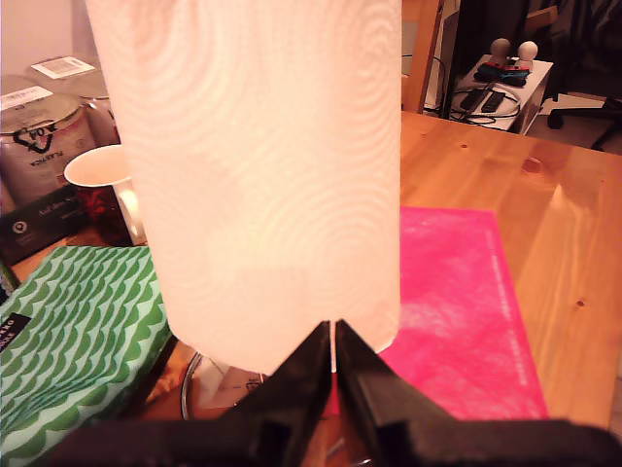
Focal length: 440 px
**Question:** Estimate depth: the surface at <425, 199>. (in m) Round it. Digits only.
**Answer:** 0.51

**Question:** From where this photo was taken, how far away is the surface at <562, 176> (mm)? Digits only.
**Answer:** 541

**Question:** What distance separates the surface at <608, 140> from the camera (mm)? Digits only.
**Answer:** 2134

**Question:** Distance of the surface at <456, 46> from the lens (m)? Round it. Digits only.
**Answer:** 1.26

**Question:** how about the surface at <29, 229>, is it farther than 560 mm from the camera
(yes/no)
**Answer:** No

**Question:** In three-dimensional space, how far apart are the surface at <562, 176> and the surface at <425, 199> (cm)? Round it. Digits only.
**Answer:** 18

